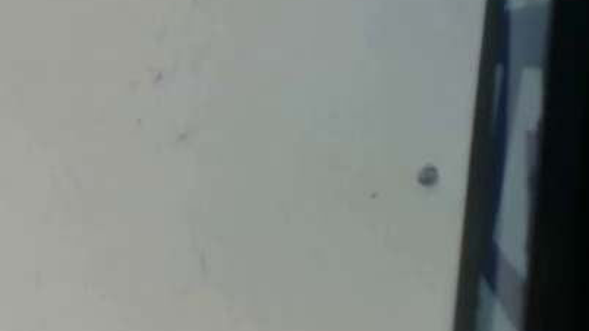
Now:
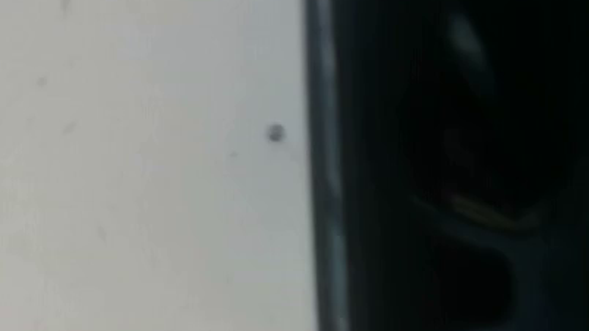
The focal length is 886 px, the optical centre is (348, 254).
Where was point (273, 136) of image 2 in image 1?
[424, 180]
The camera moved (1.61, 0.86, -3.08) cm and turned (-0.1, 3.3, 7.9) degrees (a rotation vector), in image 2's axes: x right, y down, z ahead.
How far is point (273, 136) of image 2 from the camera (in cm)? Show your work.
Match in image 1: (424, 180)
Lens distortion: small
Corrected for the turn = (424, 180) rotated by (0.1, -3.3, -7.9) degrees = (362, 172)
Disparity in x = 362 − 273 = 89 px
Pixels from centre = 362 − 348 = 14 px
Depth = (focal length × move right − pixels from centre × move ahead) / disparity = (886 × 1.61 − 14 × (-3.08)) / 89 = (1426.46 − (-43.12)) / 89 = 1469.58 / 89 = 16.5 cm
